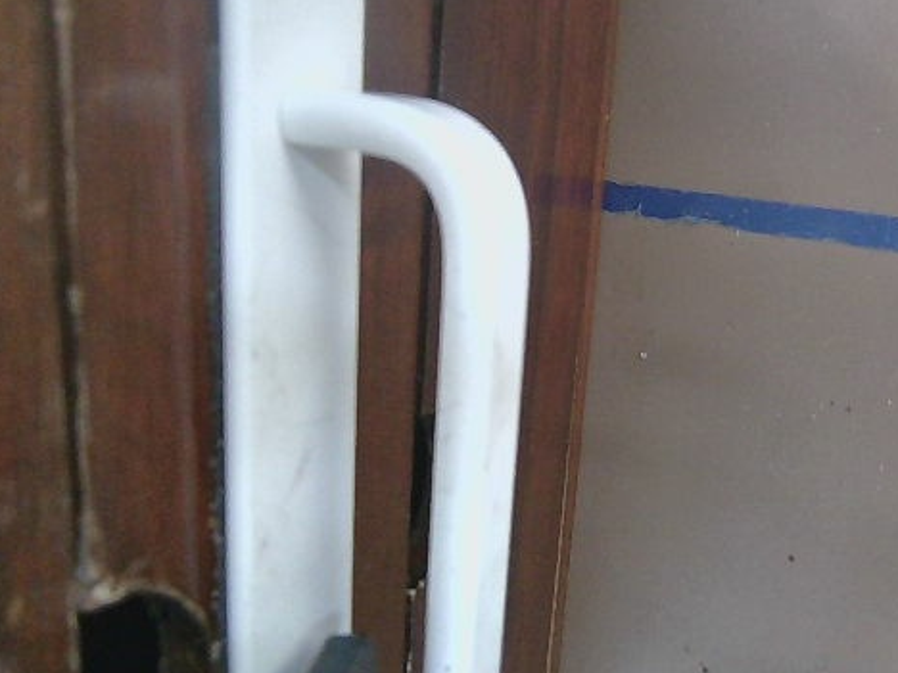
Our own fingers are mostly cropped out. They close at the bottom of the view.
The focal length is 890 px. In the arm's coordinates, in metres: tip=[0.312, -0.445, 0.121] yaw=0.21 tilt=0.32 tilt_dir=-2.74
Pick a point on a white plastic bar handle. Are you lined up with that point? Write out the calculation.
White plastic bar handle: at (298, 119)
Going straight down, the gripper lands at: (741, 446)
Gap right in the picture ~ -0.032 m
Gap up in the picture ~ 0.092 m
Picture right, in the arm's axes = (cos(yaw), sin(yaw)) = (cos(0.21), sin(0.21)) = (0.978, 0.208)
Picture up, in the arm's axes = (-sin(yaw), cos(yaw)) = (-0.208, 0.978)
Move = gap right * picture right + gap up * picture up = -0.032 * (0.978, 0.208) + 0.092 * (-0.208, 0.978) = (-0.050, 0.083) m
New position = tip + move = (0.312, -0.445) + (-0.050, 0.083) = (0.262, -0.362) m
Distance to move = sqrt((-0.050)**2 + 0.083**2) = 0.097 m
Lined up (within 0.02 m)? 0.097 >= 0.02, so no
